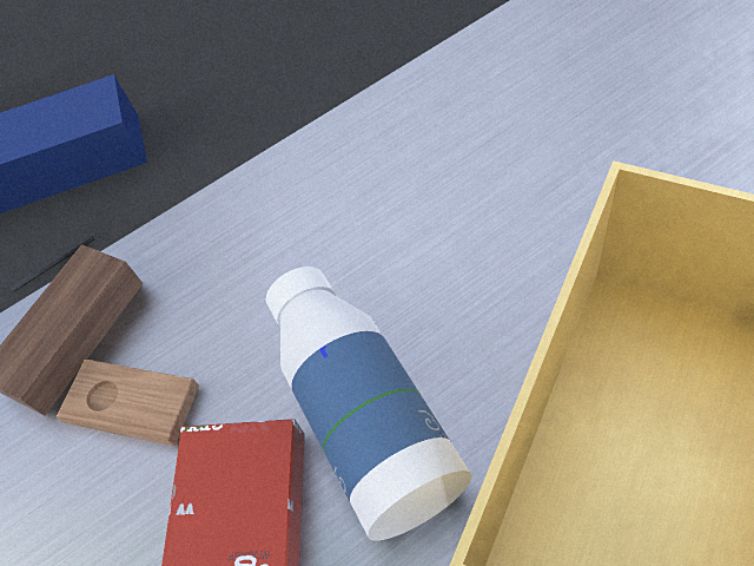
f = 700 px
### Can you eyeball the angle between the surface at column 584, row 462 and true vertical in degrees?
90°

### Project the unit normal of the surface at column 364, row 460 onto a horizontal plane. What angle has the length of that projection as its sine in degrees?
27°

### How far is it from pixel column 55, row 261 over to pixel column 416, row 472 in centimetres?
25.0 centimetres

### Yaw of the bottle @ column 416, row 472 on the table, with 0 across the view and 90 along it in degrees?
61°

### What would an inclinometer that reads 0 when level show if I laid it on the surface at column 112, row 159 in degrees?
90°

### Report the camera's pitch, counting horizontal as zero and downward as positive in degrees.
57°

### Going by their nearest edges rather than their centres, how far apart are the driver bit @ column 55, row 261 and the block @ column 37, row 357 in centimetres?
2.0 centimetres

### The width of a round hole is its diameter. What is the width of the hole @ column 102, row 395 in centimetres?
1.5 centimetres

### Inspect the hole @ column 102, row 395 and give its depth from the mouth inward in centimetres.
0.3 centimetres

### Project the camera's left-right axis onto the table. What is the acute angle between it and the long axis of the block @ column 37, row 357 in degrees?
63°

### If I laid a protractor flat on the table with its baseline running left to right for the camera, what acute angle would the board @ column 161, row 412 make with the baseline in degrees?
14°

